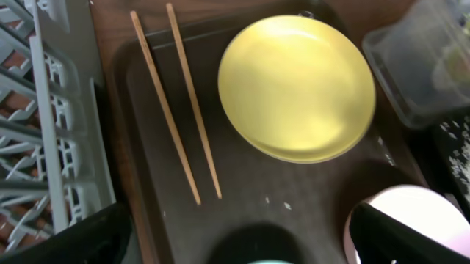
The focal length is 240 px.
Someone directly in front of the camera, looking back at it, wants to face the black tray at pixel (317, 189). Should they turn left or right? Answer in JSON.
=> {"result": "left"}
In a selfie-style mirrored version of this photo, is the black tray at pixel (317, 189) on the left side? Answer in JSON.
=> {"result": "yes"}
